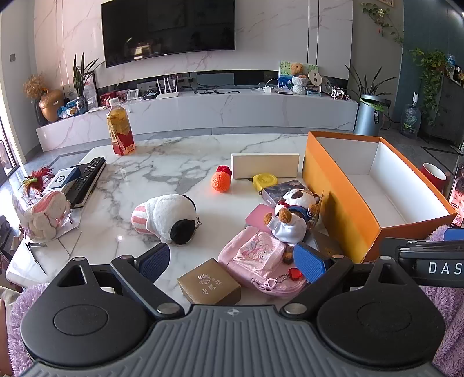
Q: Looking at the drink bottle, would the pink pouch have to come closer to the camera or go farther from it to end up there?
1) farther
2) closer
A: 1) farther
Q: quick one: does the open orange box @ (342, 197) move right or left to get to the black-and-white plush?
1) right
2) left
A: 2) left
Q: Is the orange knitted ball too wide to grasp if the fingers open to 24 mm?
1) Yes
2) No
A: 1) Yes
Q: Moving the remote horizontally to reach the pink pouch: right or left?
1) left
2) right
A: 2) right
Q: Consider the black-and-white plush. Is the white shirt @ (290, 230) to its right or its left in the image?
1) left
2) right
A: 2) right
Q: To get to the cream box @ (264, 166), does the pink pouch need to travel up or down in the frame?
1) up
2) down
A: 1) up
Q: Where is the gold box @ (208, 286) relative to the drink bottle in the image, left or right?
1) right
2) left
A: 1) right
